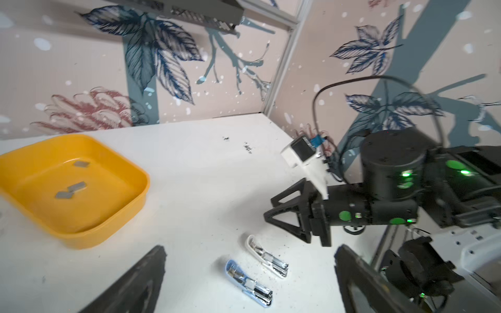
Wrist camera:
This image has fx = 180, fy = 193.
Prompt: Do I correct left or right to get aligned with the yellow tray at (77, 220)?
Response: From what I can see, left.

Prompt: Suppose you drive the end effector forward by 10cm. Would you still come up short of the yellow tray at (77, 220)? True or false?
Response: true

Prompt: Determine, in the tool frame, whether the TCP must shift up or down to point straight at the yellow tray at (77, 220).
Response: You'd move down.

